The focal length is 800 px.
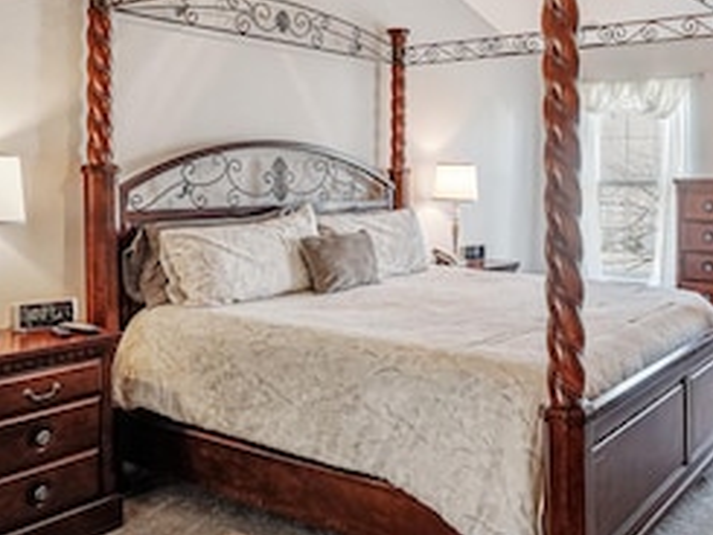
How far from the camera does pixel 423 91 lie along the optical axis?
5698 millimetres

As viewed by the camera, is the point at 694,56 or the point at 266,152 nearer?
the point at 266,152

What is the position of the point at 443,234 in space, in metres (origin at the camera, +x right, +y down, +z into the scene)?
(0.68, -0.26, 5.89)

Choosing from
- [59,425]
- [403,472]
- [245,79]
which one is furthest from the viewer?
[245,79]

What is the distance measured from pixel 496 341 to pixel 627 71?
431cm

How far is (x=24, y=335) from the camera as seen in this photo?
3.53 metres

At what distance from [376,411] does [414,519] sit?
0.38 metres

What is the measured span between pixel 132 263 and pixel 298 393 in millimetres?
1306

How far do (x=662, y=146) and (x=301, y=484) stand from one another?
4409 millimetres

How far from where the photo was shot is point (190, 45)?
4.30 meters

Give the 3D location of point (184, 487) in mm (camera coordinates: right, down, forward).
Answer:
(-744, 981, 3954)

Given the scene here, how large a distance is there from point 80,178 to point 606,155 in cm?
430

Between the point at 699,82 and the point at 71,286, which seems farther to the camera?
the point at 699,82

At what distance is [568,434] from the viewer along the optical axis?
2.31 m

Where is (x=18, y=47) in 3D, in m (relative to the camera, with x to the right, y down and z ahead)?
(-1.43, -0.97, 3.64)

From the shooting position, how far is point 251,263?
13.1 ft

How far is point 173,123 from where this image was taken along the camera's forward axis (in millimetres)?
4273

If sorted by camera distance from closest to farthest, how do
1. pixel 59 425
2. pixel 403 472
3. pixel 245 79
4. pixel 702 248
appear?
pixel 403 472, pixel 59 425, pixel 245 79, pixel 702 248

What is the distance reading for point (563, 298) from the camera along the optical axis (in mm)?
2309

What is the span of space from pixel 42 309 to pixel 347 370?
1416 millimetres

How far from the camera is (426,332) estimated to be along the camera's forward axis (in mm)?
3043

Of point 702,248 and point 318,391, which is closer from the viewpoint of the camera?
point 318,391

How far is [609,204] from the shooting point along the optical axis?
6.54m
